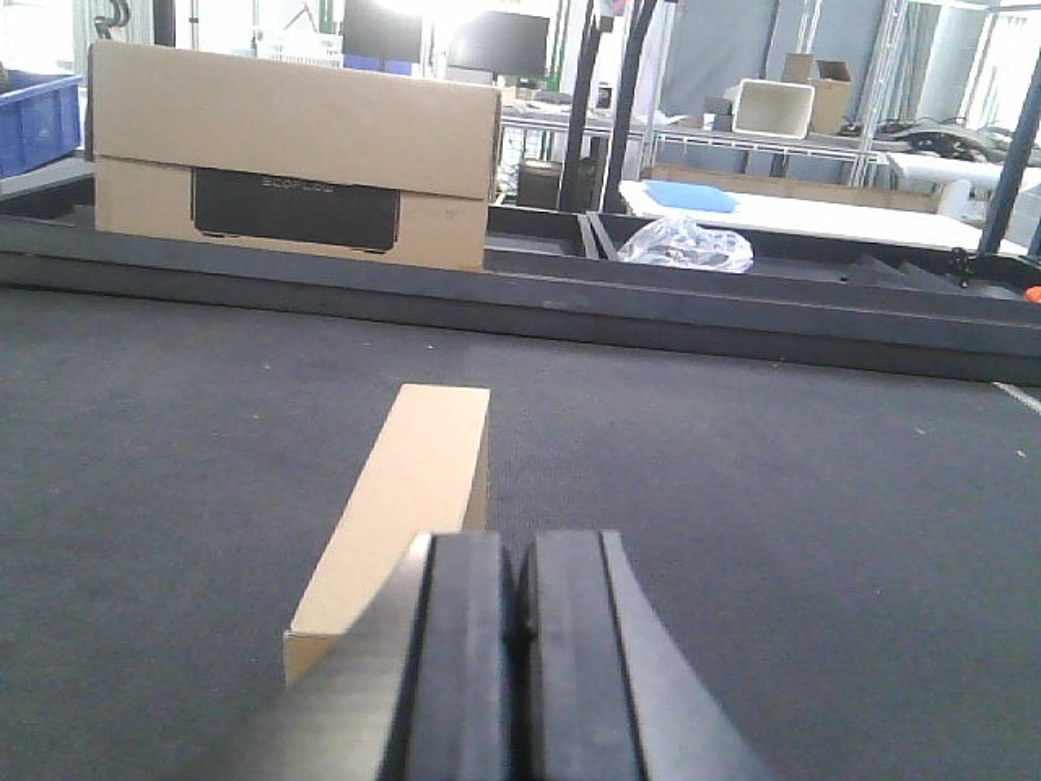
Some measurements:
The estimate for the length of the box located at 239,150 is 0.47 m.
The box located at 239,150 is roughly 0.22 m across.
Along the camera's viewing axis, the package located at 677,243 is 1.72 m out.
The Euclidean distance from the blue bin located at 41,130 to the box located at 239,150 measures 1.05 m.
